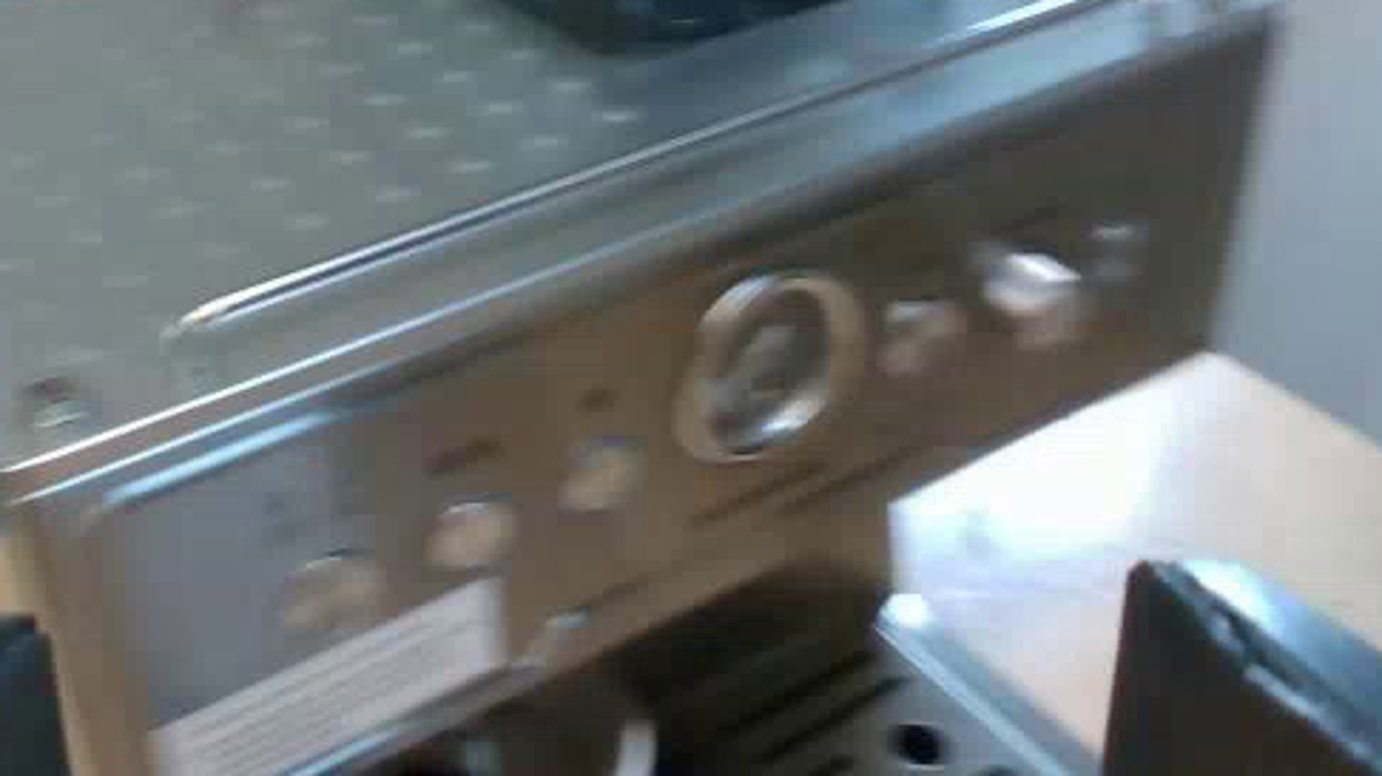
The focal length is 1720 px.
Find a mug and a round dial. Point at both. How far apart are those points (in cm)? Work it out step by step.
Mug: at (564, 757), depth ≈ 43.7 cm
Round dial: at (780, 345), depth ≈ 35.3 cm
Gap across the image ≈ 11.4 cm
Depth gap = 43.7 − 35.3 = 8.4 cm
Total distance = √(gap across the image² + depth gap²) = √(11.4² + 8.4²) = 14.2 cm
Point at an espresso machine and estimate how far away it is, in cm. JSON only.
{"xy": [439, 223], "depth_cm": 31.1}
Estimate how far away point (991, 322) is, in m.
0.386
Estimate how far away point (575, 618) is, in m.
0.352
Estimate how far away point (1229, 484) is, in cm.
75.1
